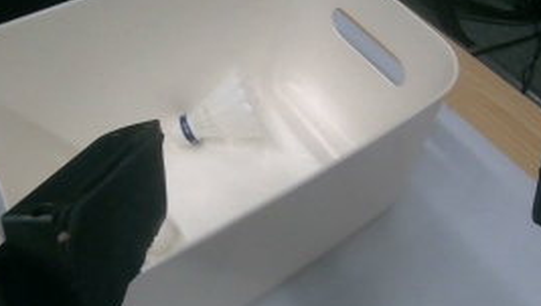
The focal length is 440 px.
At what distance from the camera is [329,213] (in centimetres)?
25.7

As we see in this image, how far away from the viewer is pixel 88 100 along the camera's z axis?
330 millimetres

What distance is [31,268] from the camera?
65 mm

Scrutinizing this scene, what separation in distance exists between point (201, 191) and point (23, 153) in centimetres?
12.9

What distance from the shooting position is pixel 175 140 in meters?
0.393

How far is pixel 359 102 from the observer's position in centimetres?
35.3

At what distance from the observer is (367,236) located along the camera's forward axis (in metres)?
0.340

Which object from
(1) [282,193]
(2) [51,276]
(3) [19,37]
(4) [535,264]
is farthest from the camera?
(4) [535,264]

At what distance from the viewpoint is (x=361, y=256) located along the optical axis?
0.331m

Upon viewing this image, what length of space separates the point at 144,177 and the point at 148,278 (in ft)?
0.374

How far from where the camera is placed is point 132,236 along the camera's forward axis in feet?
0.268

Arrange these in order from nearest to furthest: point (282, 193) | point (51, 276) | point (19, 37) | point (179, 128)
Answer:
point (51, 276), point (282, 193), point (19, 37), point (179, 128)

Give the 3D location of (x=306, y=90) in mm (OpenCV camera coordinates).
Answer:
(34, -58, 405)

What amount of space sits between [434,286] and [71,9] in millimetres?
307

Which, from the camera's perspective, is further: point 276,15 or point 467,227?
point 276,15

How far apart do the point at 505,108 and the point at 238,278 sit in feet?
1.112

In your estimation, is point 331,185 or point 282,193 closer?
point 282,193

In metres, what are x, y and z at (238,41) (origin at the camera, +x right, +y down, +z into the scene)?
(-0.027, -0.094, 0.367)

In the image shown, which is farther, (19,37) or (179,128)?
(179,128)

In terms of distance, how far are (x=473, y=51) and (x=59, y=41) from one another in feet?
4.413

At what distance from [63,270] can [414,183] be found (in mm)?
335

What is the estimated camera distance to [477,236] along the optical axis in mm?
335

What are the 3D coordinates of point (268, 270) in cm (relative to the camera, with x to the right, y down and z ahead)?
(-0.1, 7.1, 27.3)
